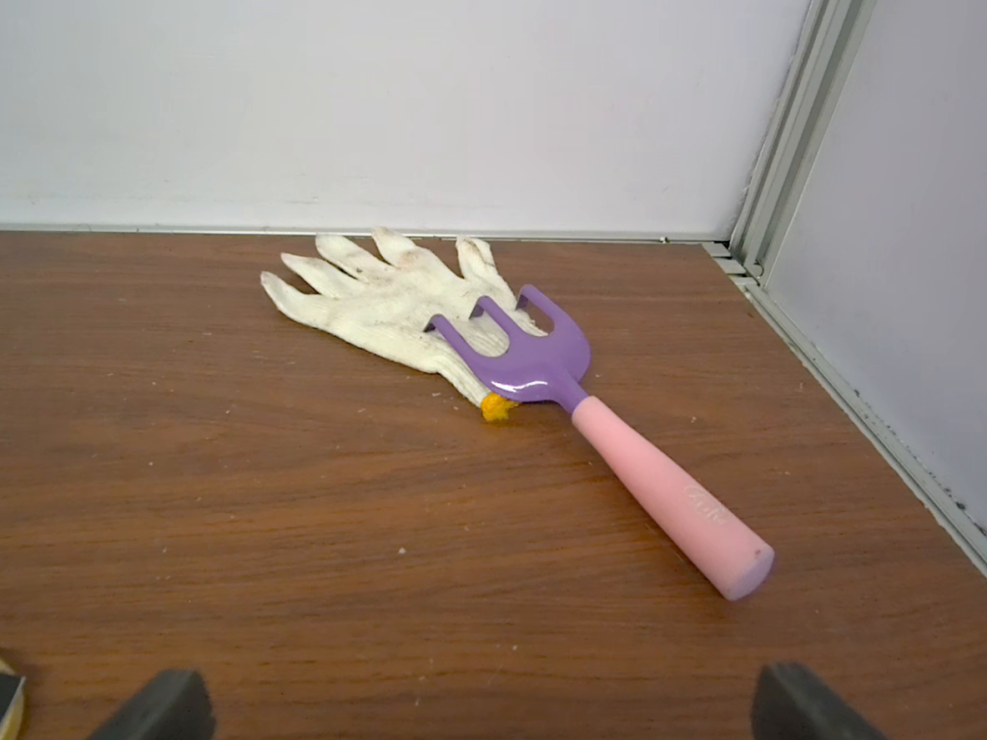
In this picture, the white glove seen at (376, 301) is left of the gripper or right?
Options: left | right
left
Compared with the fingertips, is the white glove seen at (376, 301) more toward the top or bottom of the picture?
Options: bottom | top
top
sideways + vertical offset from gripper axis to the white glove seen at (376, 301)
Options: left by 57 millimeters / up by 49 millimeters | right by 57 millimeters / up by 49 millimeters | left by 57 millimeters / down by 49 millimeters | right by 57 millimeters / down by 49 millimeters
left by 57 millimeters / down by 49 millimeters
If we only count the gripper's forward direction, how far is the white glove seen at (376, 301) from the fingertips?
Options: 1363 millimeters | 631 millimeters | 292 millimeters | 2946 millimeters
292 millimeters
